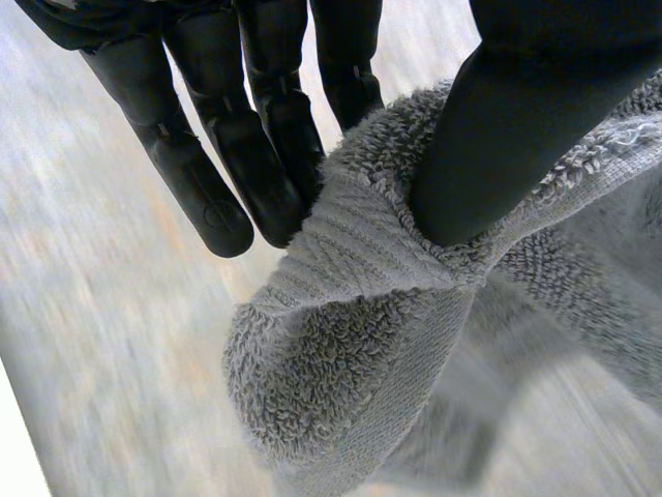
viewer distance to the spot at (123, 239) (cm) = 50
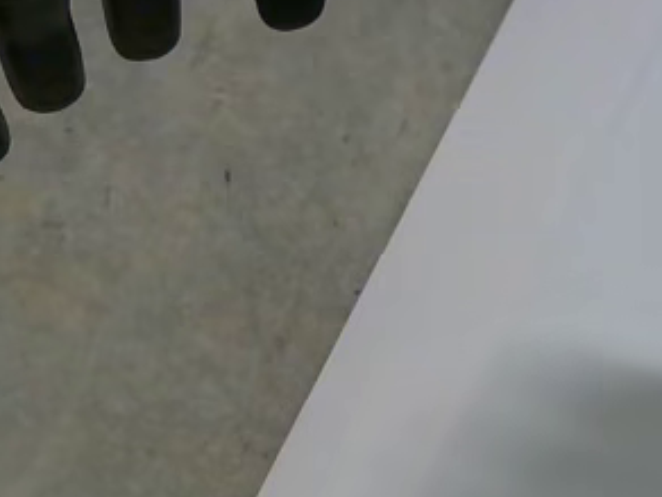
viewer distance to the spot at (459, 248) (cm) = 45
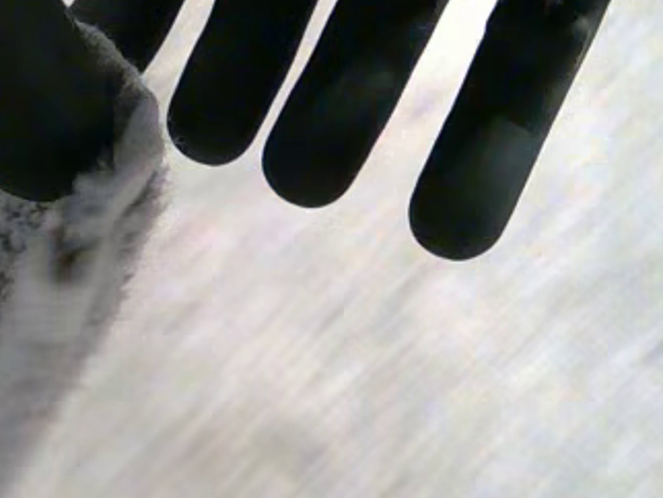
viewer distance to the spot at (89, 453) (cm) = 49
